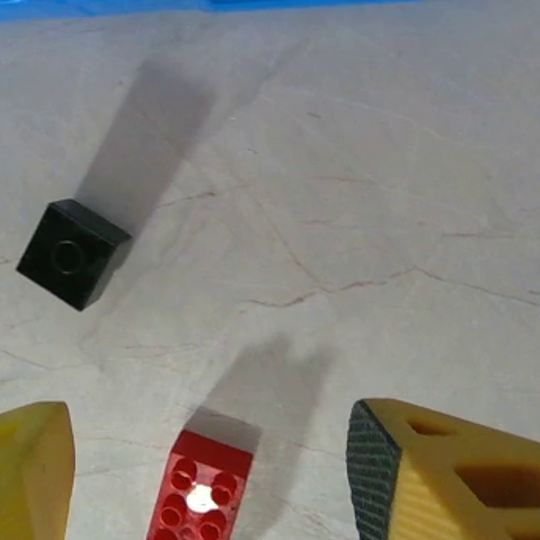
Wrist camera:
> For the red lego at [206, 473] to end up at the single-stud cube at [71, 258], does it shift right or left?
Left
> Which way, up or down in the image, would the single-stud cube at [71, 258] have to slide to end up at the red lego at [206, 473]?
Down
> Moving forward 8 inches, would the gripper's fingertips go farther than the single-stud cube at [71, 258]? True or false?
True
